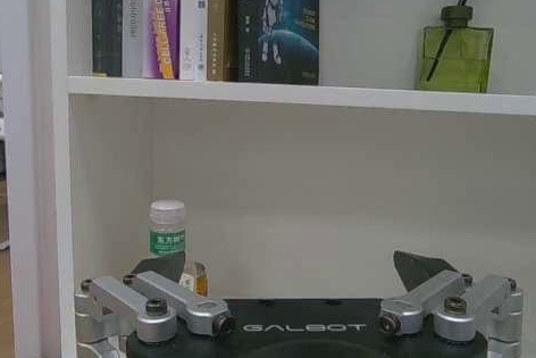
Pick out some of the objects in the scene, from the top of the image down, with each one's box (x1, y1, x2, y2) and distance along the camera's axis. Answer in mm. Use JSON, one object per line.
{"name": "green glass diffuser bottle", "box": [419, 6, 494, 93], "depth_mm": 587}
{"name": "green object", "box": [150, 231, 185, 257], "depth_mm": 491}

